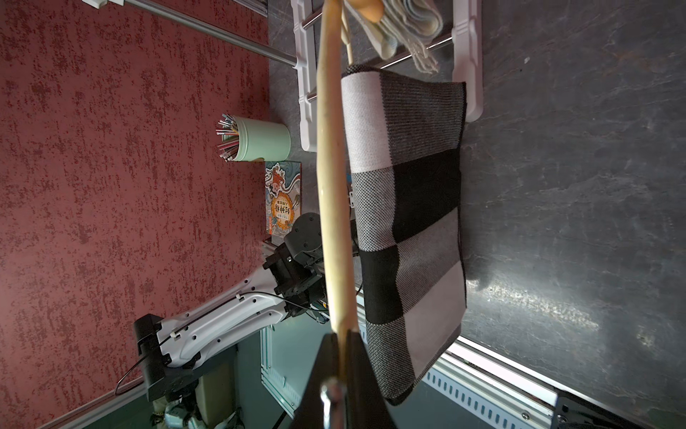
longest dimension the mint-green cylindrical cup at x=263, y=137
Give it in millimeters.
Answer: Probably 146 millimeters.
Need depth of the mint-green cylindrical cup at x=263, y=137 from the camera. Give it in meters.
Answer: 0.646 meters or so.
